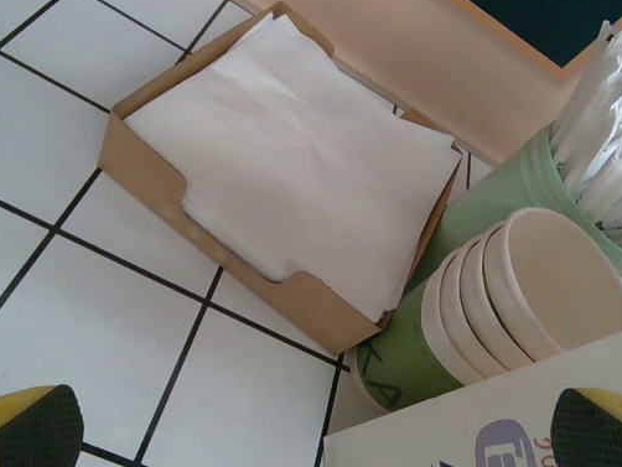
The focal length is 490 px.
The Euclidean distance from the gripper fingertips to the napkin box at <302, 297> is 211 millimetres.
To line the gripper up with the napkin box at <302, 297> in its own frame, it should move 7 millimetres left and 100 millimetres down.
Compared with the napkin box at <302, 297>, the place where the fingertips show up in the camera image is lower.
